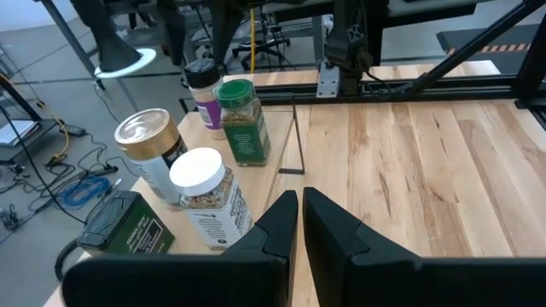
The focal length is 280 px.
Estimate the position of the green lid with respect to the gripper's fingertips: three numbers x, y, z in mm, camera axes x right, y down, z forward.
Answer:
(-54, -87, 196)
